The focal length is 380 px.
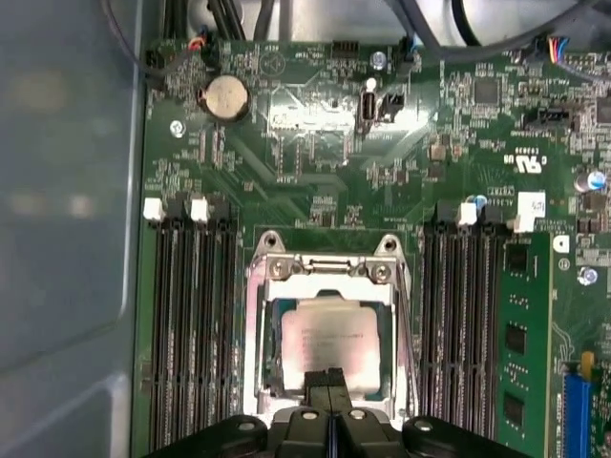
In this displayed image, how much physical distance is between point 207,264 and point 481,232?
4.92 inches

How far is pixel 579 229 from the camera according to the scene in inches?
6.89

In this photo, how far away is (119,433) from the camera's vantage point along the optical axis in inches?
6.80

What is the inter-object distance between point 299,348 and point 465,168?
0.372 ft

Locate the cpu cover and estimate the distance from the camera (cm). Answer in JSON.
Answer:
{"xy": [320, 270], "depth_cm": 17.1}

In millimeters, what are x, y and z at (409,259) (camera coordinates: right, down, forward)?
(49, 12, 176)

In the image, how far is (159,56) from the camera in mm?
175

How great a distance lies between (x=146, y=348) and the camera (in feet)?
0.58

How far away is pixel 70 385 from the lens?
0.441 ft

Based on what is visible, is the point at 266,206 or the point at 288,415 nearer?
the point at 288,415

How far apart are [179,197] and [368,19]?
133 millimetres

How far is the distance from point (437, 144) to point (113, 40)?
0.15m

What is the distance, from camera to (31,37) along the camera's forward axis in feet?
0.36

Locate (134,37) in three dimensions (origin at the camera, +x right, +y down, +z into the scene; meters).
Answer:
(-0.077, -0.089, 0.170)

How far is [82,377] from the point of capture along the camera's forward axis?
14.1cm

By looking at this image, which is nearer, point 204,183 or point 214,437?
point 214,437

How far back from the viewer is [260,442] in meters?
0.10

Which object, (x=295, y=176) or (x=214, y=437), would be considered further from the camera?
(x=295, y=176)
